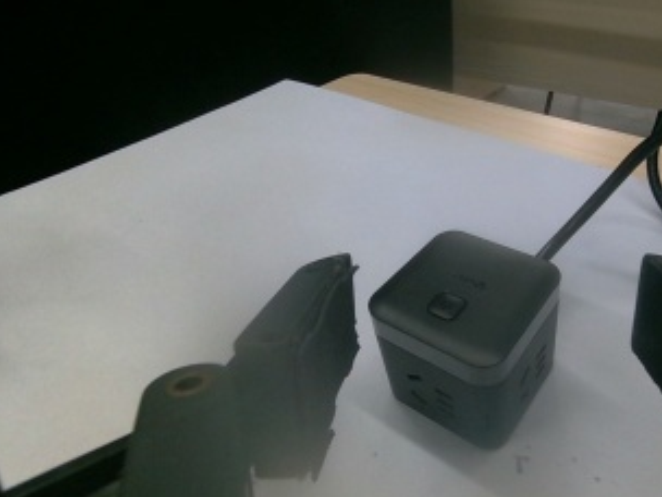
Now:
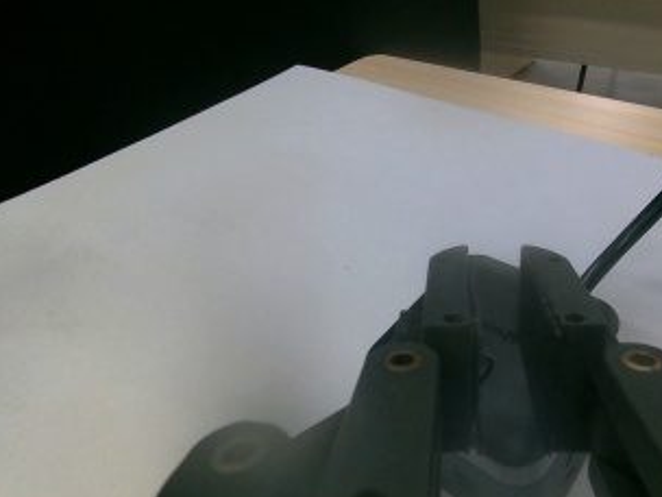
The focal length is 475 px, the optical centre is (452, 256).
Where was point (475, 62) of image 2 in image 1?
[449, 84]
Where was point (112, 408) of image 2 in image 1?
[136, 363]
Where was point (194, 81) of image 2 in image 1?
[183, 90]
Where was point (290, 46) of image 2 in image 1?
[279, 61]
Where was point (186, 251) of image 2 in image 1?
[192, 238]
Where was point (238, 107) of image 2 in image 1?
[232, 115]
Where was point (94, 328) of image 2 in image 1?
[112, 300]
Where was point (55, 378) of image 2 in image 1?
[80, 340]
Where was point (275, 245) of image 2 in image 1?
[275, 233]
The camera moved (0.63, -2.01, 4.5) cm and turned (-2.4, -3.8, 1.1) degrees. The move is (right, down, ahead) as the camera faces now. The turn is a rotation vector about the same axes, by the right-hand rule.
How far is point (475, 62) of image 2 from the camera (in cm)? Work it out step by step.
In image 1: (449, 84)
Lens distortion: small
Without the rotation = (449, 84) rotated by (2.4, 3.8, -1.1) degrees = (477, 61)
Parallax in x = 477 − 475 = 2 px, too small to triangulate
Estimated depth ≈ 117.9 cm
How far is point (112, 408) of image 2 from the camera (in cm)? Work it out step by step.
In image 1: (136, 363)
Lens distortion: small
Without the rotation = (136, 363) rotated by (2.4, 3.8, -1.1) degrees = (184, 344)
Parallax in x = 184 − 112 = 72 px
Pixels from centre = 184 − 452 = -268 px
Depth = (focal length × move right − pixels from centre × move ahead) ÷ parallax = (475 × 0.63 − (-268) × 4.5) ÷ 72 = (299.25 − (-1206)) ÷ 72 = 1505.25 ÷ 72 = 20.9 cm
